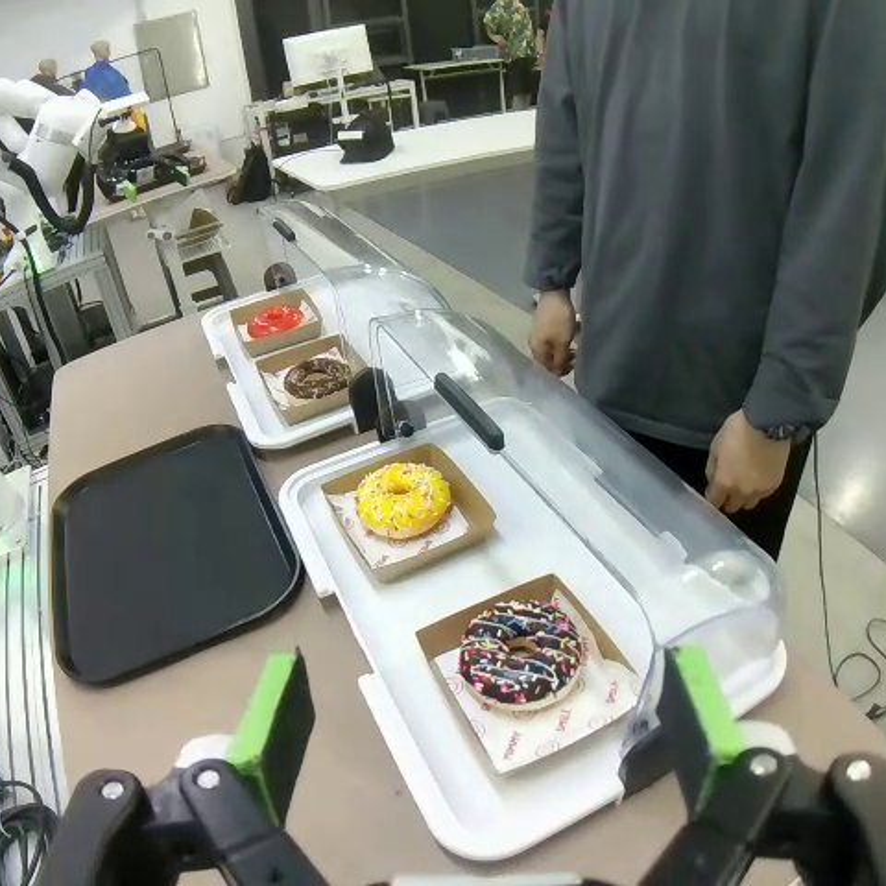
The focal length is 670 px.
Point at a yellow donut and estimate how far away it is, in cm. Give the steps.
Position in the image: (403, 497)
Edges: (359, 501), (449, 501)
Apparent size = 449 - 359 = 90 px
Physical size ≈ 8.7 cm
Depth = focal length × physical size / apparent size = 670 × 8.7 / 90 = 64.8 cm
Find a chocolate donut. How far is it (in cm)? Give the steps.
Position in the image: (521, 654)
Edges: (460, 656), (584, 656)
Apparent size = 584 - 460 = 124 px
Physical size ≈ 9.2 cm
Depth = focal length × physical size / apparent size = 670 × 9.2 / 124 = 49.7 cm
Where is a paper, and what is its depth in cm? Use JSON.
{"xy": [517, 739], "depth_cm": 44.7}
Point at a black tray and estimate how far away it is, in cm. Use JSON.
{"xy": [172, 545], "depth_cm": 66.0}
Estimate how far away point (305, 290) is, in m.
1.076
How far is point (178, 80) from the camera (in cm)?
447.3
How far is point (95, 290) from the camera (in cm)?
254.7
